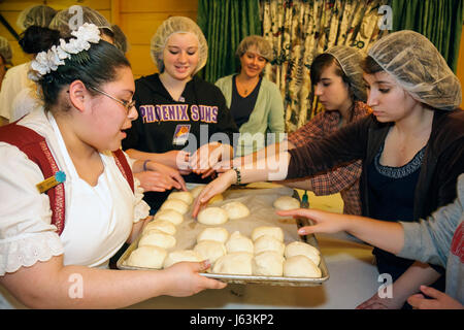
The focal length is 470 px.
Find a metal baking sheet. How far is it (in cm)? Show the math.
Location: (259, 218)
Opposite edges: (127, 249), (315, 236)
Span in pixels = sqrt((315 - 127)^2 + (249 - 236)^2) = 188 px
Physical span ≈ 54.0 cm
Depth = focal length * physical span / span in pixels = 470 * 54.0 / 188 = 135.0 cm
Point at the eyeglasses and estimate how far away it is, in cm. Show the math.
Location: (123, 102)
Opposite edges: (91, 87), (132, 106)
Span in pixels = sqrt((132 - 91)^2 + (106 - 87)^2) = 45 px
Physical span ≈ 9.9 cm
Depth = focal length * physical span / span in pixels = 470 * 9.9 / 45 = 103.4 cm
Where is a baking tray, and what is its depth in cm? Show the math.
Location: (253, 277)
Opposite edges: (119, 259), (323, 259)
Span in pixels = 323 - 119 = 204 px
Physical span ≈ 41.6 cm
Depth = focal length * physical span / span in pixels = 470 * 41.6 / 204 = 95.8 cm
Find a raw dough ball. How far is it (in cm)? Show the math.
Location: (146, 257)
Opposite edges: (127, 259), (166, 254)
Span in pixels = sqrt((166 - 127)^2 + (259 - 254)^2) = 39 px
Physical span ≈ 8.9 cm
Depth = focal length * physical span / span in pixels = 470 * 8.9 / 39 = 107.3 cm
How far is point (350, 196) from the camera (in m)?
1.527
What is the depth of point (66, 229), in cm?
91.6
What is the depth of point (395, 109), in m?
1.169
